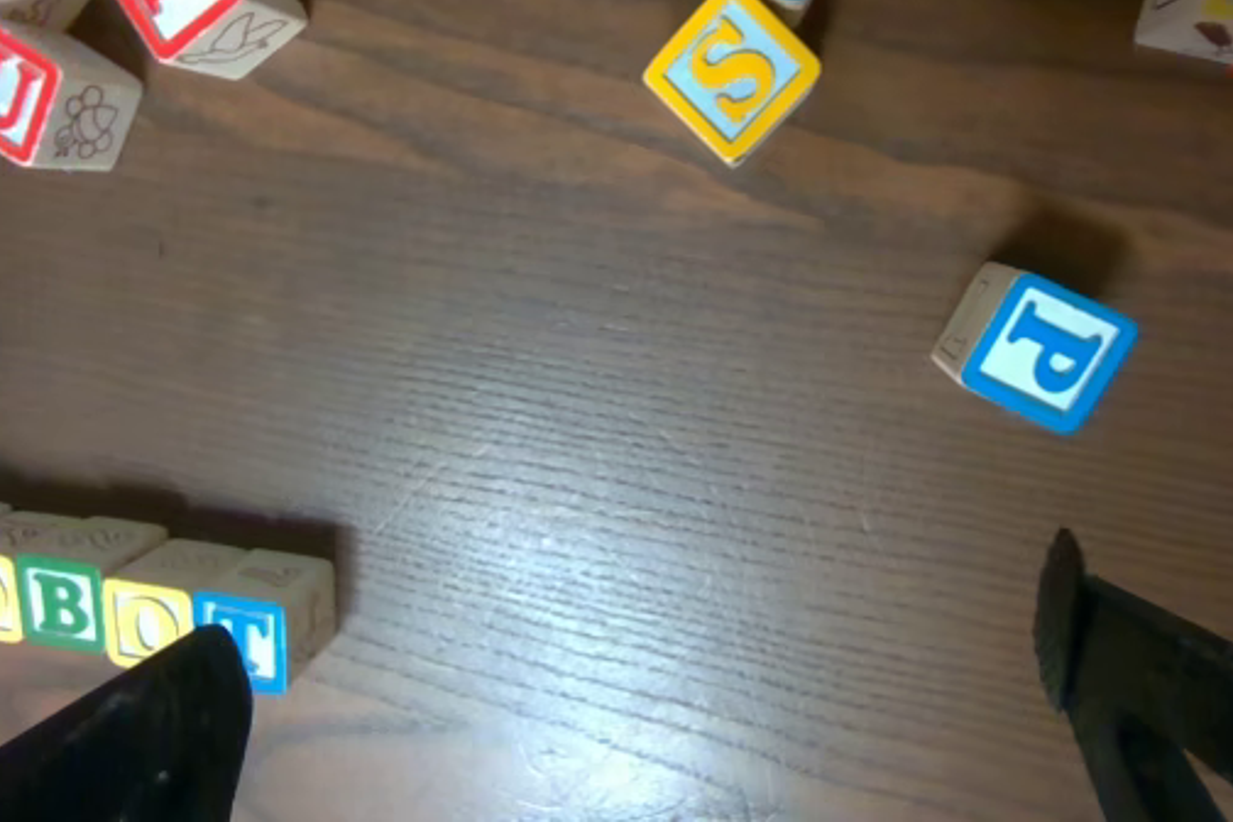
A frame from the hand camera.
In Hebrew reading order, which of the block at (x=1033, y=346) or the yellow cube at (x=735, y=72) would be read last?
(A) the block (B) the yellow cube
(B) the yellow cube
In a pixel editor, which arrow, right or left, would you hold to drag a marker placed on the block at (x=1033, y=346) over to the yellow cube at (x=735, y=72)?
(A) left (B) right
(A) left
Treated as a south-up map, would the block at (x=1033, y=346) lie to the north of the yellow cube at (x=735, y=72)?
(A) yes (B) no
(A) yes
